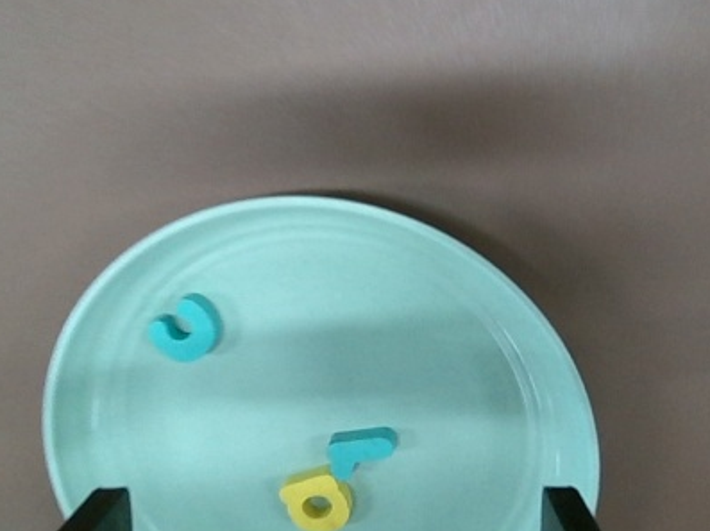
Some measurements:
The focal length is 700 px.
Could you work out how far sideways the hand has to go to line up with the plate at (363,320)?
Right by 0.3 cm
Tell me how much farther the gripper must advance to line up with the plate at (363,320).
8.4 cm
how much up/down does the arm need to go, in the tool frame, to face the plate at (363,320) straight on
Up by 2.6 cm
